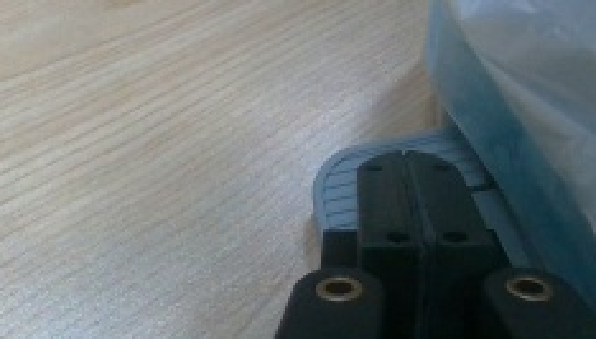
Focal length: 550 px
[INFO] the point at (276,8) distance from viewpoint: 17 cm
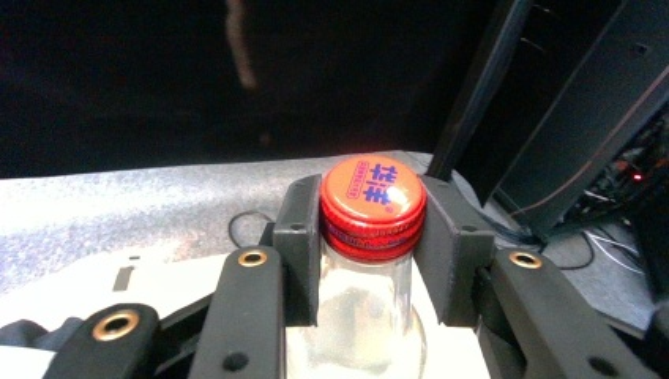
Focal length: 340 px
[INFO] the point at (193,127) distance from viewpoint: 125 cm
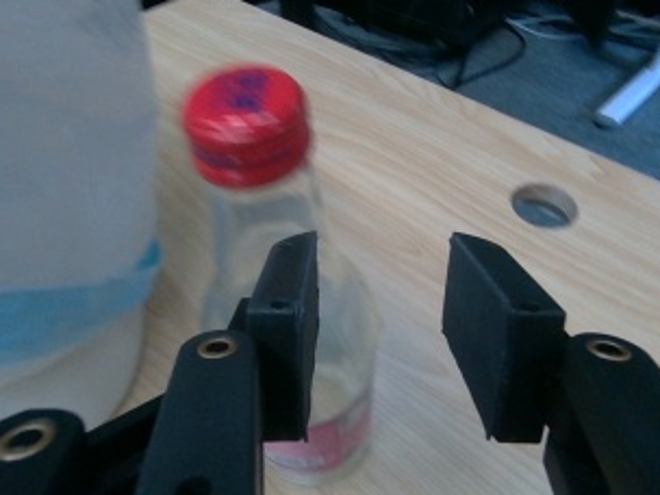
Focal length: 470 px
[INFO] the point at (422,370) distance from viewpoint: 28 cm
